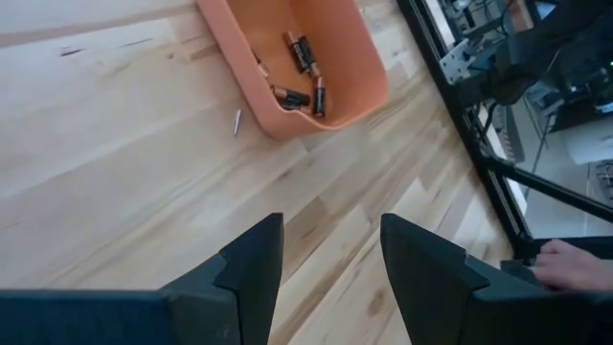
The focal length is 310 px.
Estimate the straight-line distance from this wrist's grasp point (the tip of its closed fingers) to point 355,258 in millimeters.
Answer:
272

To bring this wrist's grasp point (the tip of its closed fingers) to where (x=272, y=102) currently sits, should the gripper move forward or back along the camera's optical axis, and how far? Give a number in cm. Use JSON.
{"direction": "forward", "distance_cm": 16.4}

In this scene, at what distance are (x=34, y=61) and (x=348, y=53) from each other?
11.11 inches

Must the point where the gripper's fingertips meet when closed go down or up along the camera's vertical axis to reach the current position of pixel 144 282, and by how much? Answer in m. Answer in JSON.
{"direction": "down", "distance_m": 0.059}

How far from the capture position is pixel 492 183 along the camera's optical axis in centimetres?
62.7

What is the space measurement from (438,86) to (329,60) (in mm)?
317

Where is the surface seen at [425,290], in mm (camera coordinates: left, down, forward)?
(-29, 28, 76)

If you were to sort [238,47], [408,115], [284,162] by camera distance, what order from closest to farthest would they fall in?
[238,47]
[284,162]
[408,115]

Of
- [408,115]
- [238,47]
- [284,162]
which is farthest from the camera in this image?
[408,115]

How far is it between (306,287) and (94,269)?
185 millimetres

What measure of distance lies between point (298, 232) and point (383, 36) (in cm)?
36.5

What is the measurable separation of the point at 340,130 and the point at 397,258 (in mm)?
313

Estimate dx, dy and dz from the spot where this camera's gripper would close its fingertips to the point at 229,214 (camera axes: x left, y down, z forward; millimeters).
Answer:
(81, 16, 168)

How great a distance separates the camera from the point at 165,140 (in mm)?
254

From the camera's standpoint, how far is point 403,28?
558 mm

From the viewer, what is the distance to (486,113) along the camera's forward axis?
62.7 cm

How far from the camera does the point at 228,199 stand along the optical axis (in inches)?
11.01

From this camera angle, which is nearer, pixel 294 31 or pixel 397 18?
pixel 294 31

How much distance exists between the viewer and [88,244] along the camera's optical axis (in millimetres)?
209

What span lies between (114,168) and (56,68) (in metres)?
0.079

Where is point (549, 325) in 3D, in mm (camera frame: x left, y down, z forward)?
(-33, 21, 42)

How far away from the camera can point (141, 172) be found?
239 millimetres

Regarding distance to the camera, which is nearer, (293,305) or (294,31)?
(293,305)

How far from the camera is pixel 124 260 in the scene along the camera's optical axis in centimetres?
22.0

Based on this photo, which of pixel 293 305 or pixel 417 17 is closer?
pixel 293 305

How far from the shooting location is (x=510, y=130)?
3.392 meters

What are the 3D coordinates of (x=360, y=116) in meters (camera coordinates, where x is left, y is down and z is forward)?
(-0.051, -0.058, 0.305)
